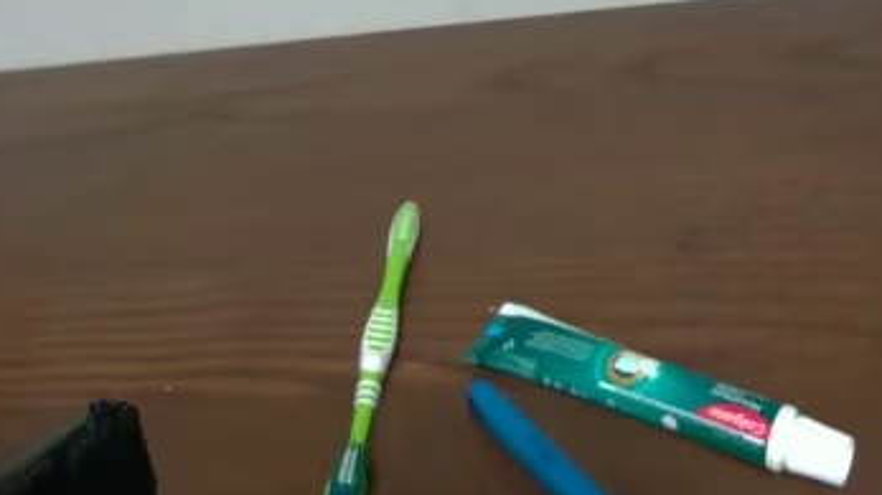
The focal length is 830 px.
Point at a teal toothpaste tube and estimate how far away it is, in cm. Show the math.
Location: (532, 346)
Endpoints: (485, 330), (851, 462)
Size in the image = √((851 − 485)² + (462 − 330)²) = 389 px
Actual size ≈ 14.1 cm
Distance = focal length × actual size ÷ size in the image = 830 × 14.1 ÷ 389 = 30.1 cm
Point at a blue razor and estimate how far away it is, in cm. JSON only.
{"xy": [517, 432], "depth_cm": 28.1}
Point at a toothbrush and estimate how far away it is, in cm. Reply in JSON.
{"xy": [346, 486], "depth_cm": 27.4}
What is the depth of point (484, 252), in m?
0.386
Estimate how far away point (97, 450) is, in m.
0.085
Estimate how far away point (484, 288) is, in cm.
36.5
